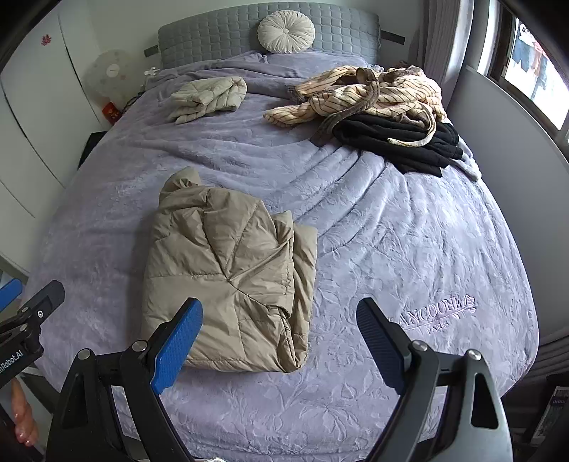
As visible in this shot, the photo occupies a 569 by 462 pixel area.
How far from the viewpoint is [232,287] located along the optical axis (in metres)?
0.297

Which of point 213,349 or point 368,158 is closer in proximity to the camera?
point 213,349

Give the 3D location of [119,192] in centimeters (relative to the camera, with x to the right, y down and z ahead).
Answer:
(-54.6, -16.5, 58.8)

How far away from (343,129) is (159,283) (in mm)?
597

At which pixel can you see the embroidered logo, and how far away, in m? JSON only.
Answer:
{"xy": [437, 313], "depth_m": 0.335}

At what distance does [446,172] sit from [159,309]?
0.822m

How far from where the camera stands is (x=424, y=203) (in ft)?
1.551

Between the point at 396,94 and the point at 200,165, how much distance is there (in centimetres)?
64.7

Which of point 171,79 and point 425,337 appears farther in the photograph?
point 171,79

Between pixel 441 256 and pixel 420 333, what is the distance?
0.622ft

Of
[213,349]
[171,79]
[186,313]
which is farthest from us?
[171,79]

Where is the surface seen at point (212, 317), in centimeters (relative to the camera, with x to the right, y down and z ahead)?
(-9.1, 10.3, 27.3)

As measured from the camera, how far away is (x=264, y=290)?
0.972 feet

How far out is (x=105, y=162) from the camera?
71.7 cm

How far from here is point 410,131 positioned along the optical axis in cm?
51.8

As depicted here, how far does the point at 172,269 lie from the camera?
306 millimetres

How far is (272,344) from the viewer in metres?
0.278

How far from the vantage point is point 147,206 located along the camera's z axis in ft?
1.755
